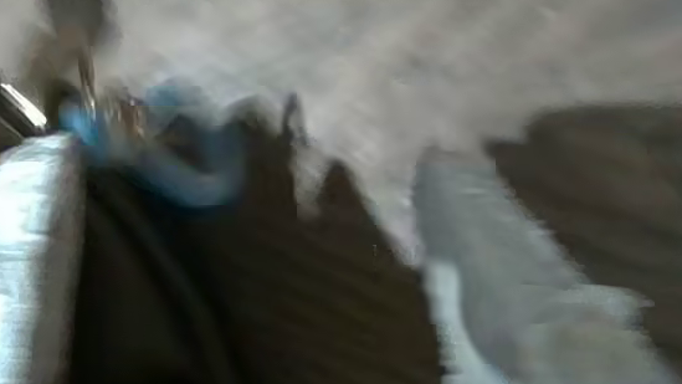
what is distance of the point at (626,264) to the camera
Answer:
Approximately 291 mm
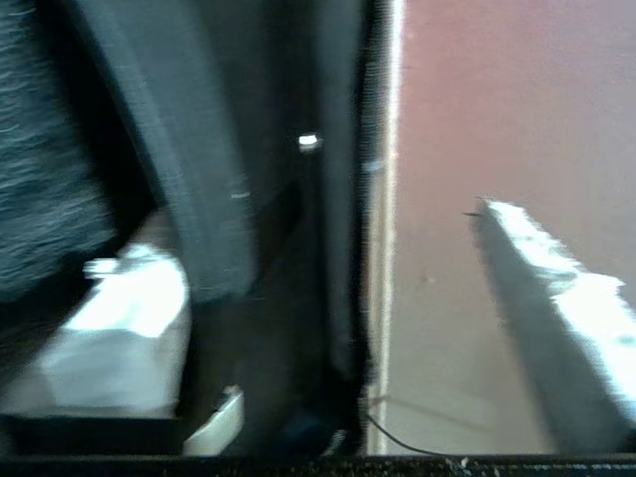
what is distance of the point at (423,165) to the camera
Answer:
Approximately 386 mm
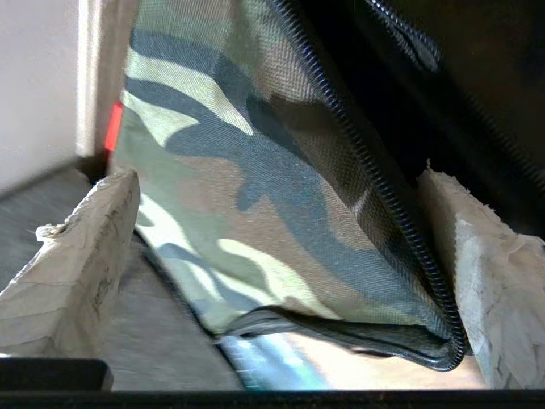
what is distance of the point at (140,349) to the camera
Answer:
Approximately 675 mm
